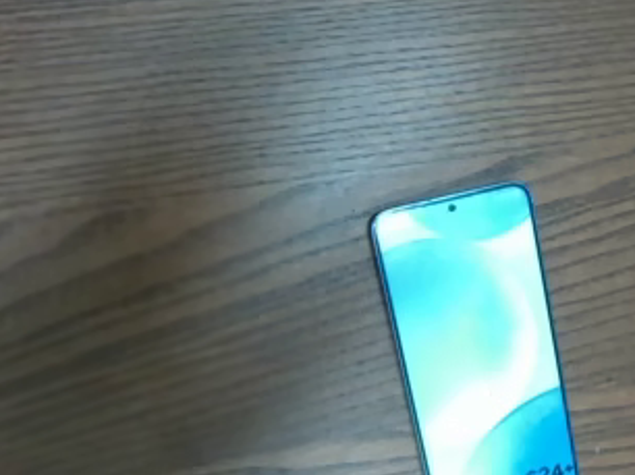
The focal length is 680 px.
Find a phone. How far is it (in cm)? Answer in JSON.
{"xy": [455, 241], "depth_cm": 30.6}
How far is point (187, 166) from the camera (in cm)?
28.8
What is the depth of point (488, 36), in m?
0.302
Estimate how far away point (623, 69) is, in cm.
31.6
